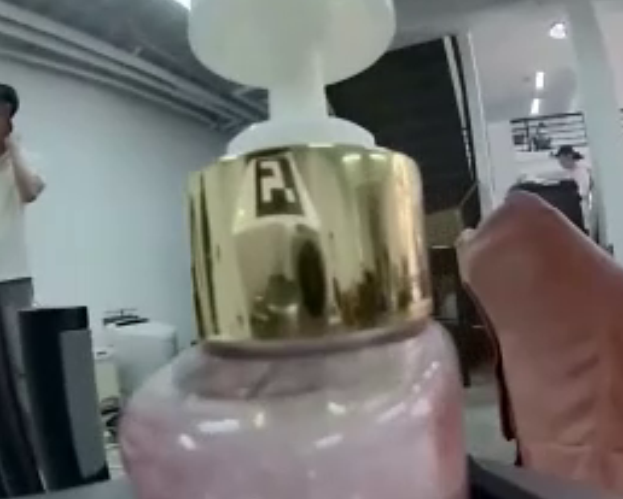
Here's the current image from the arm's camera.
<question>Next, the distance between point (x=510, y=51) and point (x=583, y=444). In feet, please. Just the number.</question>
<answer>16.4</answer>
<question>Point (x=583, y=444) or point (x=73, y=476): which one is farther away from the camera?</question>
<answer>point (x=583, y=444)</answer>
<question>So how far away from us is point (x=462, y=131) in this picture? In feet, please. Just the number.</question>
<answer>11.8</answer>
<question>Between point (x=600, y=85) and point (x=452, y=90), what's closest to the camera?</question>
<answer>point (x=600, y=85)</answer>
